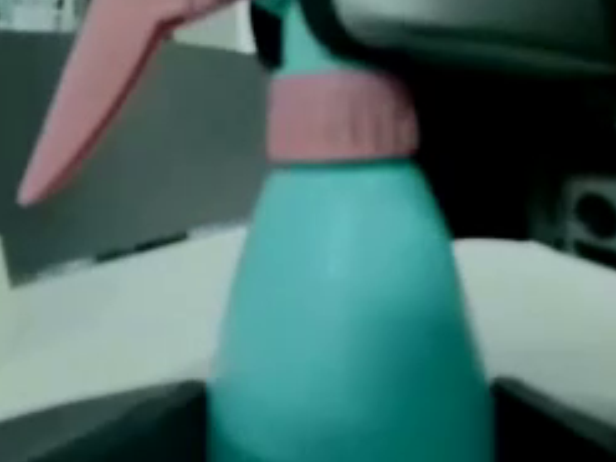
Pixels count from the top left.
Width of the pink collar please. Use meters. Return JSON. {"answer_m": 0.021}
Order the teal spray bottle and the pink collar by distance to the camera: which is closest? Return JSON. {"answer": "teal spray bottle"}
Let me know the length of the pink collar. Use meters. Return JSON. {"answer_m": 0.036}
